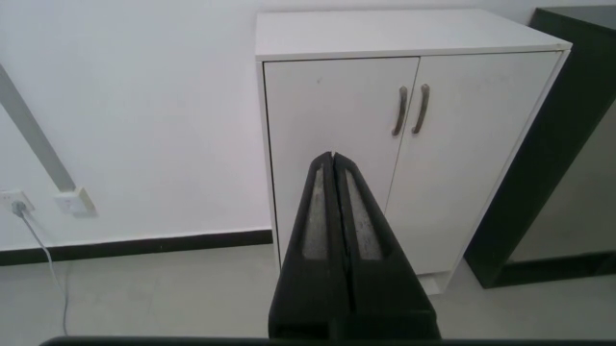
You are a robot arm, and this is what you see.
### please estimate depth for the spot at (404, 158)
The camera sees the spot at (404, 158) at a depth of 22.6 inches.

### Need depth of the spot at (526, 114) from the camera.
The estimated depth of the spot at (526, 114) from the camera is 21.4 inches.

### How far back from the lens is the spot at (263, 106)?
The camera sees the spot at (263, 106) at a depth of 18.0 inches.

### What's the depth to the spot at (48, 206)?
Judging by eye, the spot at (48, 206) is 34.2 inches from the camera.

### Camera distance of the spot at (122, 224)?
The spot at (122, 224) lies at roughly 37.0 inches from the camera.

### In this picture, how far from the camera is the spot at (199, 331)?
The spot at (199, 331) has a depth from the camera of 33.7 inches.

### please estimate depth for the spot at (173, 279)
The distance from the camera to the spot at (173, 279) comes out to 37.9 inches.

